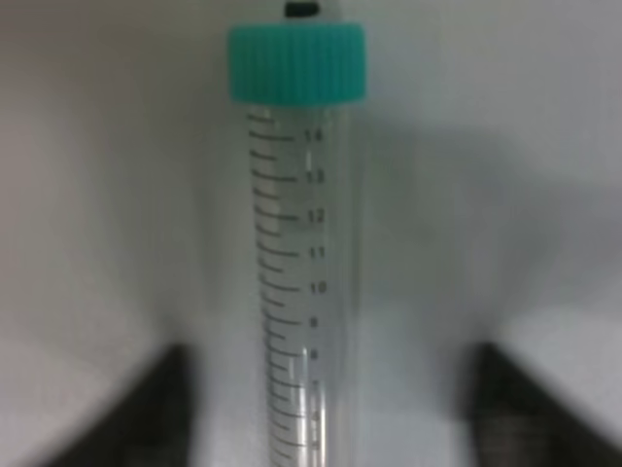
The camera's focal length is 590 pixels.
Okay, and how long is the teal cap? 21 mm
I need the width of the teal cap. 11 mm
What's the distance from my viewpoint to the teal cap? 87 mm
